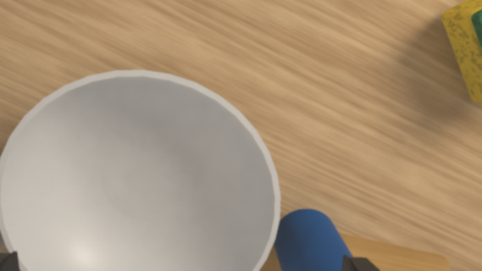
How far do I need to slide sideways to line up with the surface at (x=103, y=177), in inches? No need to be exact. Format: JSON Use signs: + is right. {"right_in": -2}
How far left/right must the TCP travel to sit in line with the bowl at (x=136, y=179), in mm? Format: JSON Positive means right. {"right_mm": -38}
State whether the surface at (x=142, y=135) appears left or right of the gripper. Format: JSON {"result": "left"}
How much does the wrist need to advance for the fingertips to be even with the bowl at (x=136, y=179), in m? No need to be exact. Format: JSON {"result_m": 0.13}
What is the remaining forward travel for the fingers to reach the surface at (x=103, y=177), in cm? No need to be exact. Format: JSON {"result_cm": 13}
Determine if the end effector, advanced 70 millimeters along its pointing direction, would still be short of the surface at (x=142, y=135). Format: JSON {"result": true}
